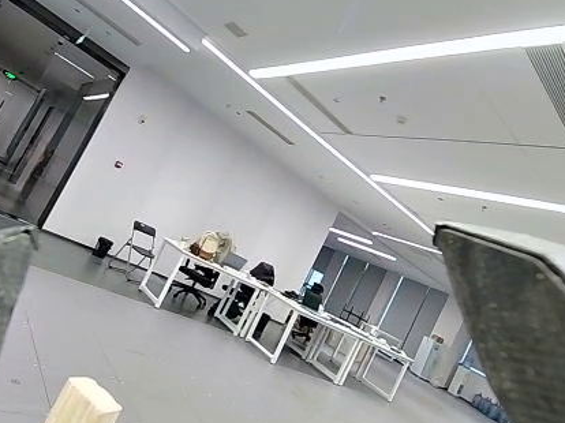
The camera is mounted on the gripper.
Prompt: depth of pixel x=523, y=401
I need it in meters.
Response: It's roughly 0.07 meters from the lens.

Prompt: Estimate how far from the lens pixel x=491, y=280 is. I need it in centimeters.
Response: 8 centimeters.

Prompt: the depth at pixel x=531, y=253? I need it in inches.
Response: It's about 3 inches away.

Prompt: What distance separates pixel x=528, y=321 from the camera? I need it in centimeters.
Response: Maybe 7 centimeters.

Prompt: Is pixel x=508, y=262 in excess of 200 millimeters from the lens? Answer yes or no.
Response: no

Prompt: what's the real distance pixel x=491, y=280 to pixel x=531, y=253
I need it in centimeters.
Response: Close to 1 centimeter.

